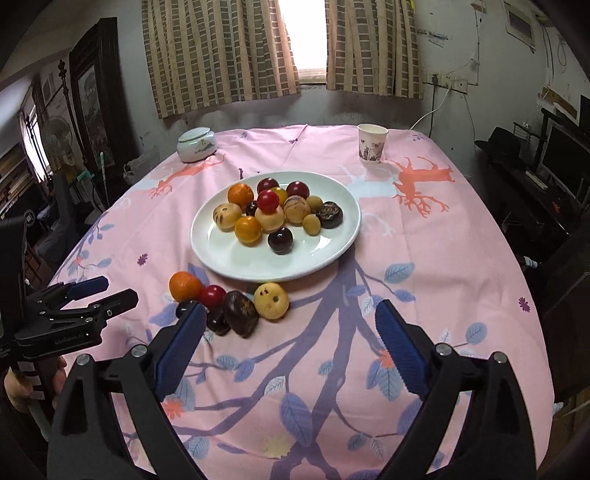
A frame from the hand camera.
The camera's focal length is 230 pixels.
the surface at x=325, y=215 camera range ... 32.5 centimeters
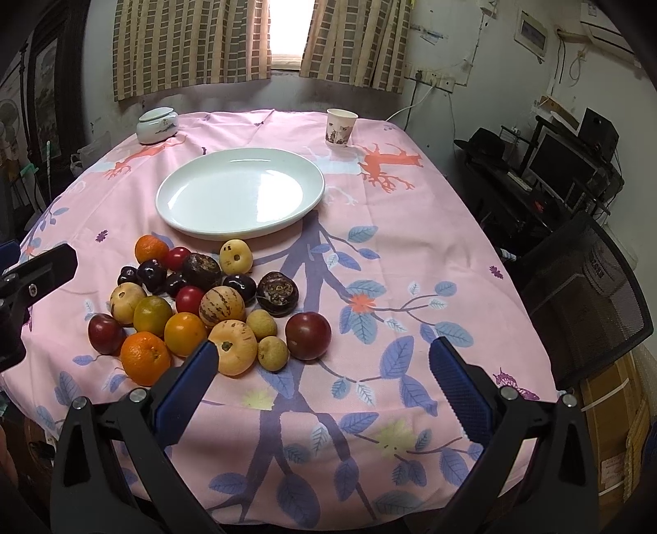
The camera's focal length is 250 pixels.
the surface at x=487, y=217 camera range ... 116.8 centimeters
